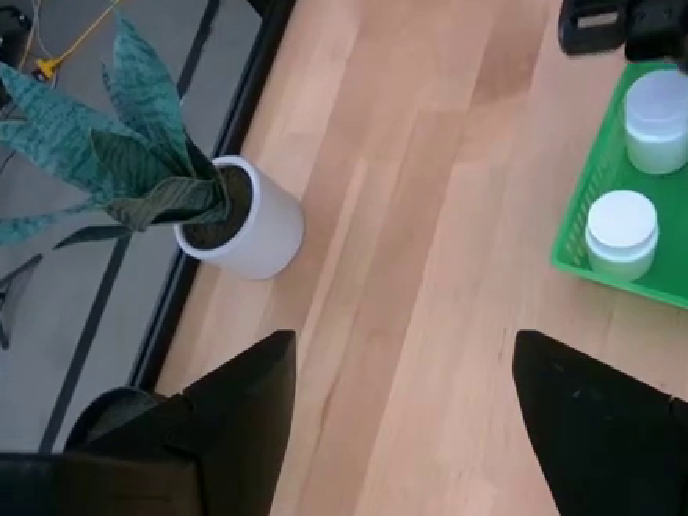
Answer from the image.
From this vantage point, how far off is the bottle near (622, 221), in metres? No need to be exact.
Estimated at 0.29m.
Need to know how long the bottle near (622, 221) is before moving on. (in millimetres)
Looks like 54mm.
